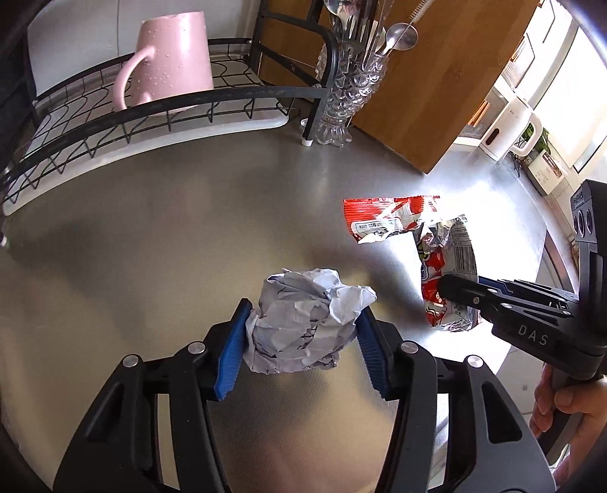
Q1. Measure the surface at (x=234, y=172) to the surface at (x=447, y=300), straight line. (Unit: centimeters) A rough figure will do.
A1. Around 21 cm, point to point.

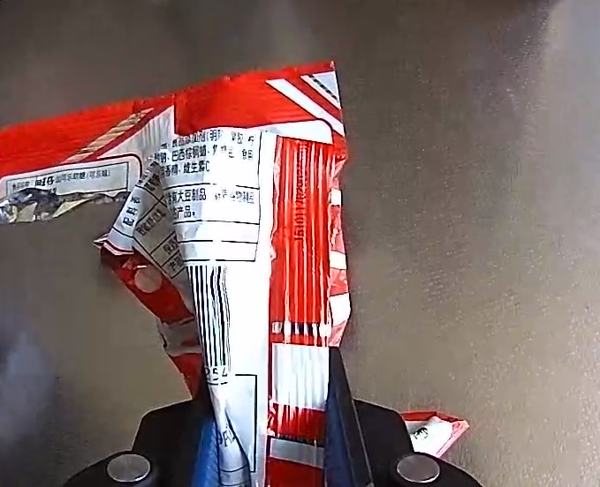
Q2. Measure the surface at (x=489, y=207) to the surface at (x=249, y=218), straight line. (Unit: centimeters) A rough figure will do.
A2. Around 9 cm, point to point.

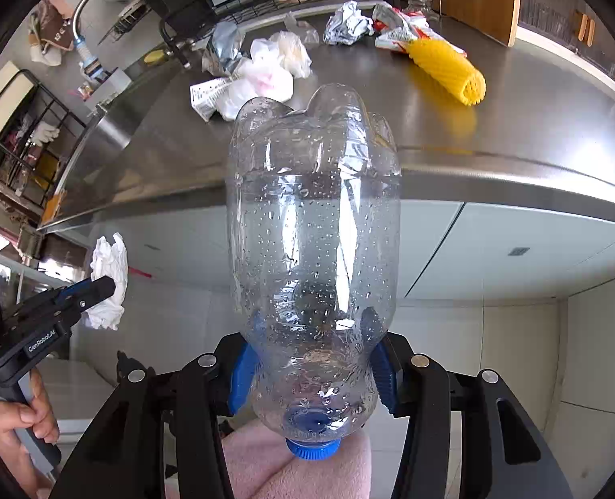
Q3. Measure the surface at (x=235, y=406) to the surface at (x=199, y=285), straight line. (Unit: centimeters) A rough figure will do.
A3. Around 118 cm, point to point.

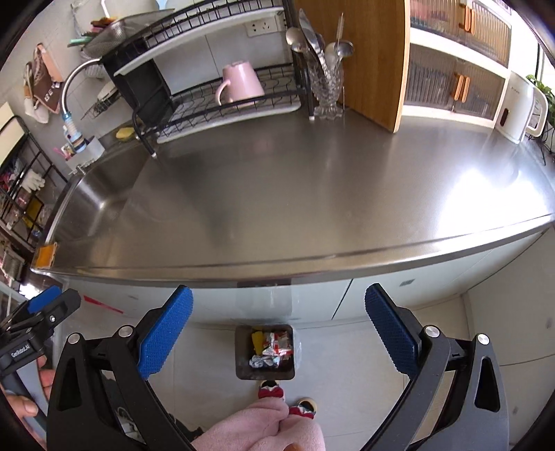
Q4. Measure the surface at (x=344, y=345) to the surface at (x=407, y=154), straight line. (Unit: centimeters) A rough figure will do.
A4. Around 85 cm, point to point.

